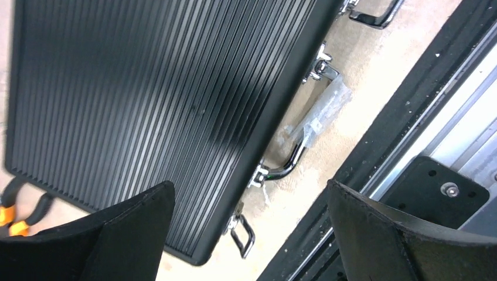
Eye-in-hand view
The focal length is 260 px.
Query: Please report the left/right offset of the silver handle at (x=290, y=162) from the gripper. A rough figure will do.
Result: 4cm right.
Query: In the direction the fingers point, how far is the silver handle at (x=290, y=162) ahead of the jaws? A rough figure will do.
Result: Looks like 7cm.
